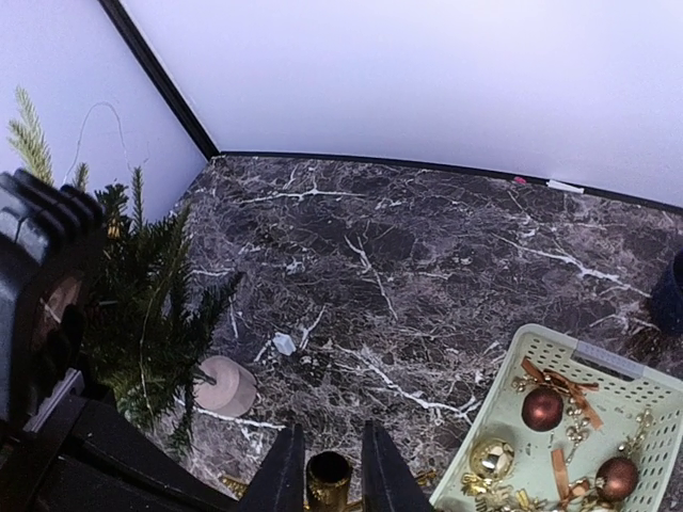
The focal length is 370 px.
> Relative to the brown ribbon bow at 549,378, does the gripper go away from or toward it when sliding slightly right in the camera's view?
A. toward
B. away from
A. toward
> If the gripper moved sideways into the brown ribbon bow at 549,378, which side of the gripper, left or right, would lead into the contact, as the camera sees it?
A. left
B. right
B. right
